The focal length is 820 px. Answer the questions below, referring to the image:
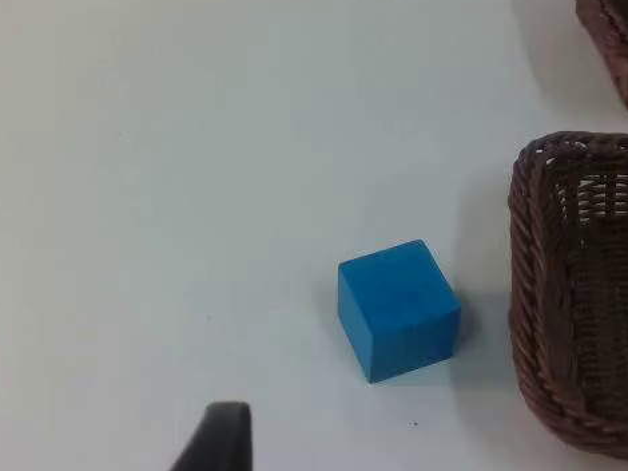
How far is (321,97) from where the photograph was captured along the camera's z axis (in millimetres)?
593

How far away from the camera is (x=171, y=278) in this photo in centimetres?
49.1

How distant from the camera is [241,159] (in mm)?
554

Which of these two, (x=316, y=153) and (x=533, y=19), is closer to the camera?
(x=316, y=153)

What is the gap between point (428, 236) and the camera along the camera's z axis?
1.666 ft

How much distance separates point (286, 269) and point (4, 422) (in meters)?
0.179

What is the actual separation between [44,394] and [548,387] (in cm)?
26.1

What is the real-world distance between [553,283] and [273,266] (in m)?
0.161

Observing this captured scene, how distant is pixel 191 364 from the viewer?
0.453m

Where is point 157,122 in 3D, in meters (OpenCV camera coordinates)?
(-0.112, -0.081, 0.579)

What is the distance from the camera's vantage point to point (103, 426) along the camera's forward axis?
43.0 centimetres

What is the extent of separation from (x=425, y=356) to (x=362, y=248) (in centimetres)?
9.0

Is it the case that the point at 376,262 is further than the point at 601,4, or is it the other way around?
the point at 601,4

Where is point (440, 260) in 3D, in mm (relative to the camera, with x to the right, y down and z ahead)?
(75, 15, 495)

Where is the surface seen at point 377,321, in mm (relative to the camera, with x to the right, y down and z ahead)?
(32, 43, 410)

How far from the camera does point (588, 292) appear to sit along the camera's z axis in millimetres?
463

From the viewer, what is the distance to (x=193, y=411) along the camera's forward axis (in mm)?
434

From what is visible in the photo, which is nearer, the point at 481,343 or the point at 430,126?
the point at 481,343

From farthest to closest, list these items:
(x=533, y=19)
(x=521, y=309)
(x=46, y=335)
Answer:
1. (x=533, y=19)
2. (x=46, y=335)
3. (x=521, y=309)

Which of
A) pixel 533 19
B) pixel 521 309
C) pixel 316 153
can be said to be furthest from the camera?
pixel 533 19

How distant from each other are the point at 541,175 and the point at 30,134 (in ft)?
1.145

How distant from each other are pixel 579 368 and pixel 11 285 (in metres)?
0.327

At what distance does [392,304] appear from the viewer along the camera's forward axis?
0.416 m
